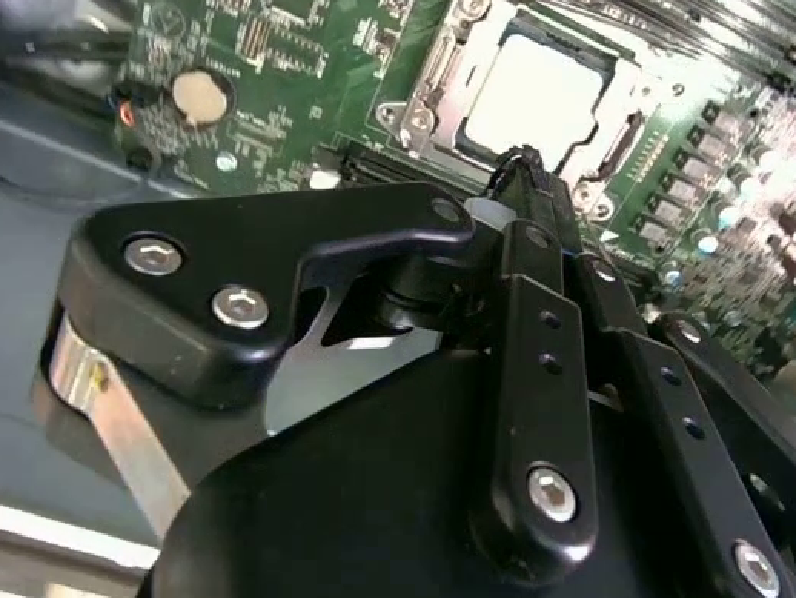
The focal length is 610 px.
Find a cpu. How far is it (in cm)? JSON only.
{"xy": [533, 100], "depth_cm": 22.3}
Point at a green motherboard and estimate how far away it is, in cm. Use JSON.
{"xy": [274, 11], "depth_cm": 21.8}
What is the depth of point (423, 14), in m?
0.22
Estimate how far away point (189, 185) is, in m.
0.25
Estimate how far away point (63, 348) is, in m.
0.08
